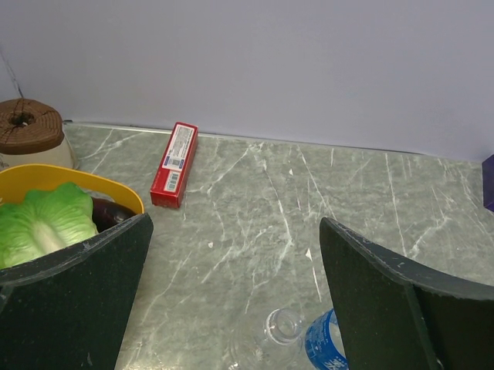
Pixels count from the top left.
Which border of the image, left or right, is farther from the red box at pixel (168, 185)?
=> Right
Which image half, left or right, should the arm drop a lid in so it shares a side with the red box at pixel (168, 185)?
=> Left
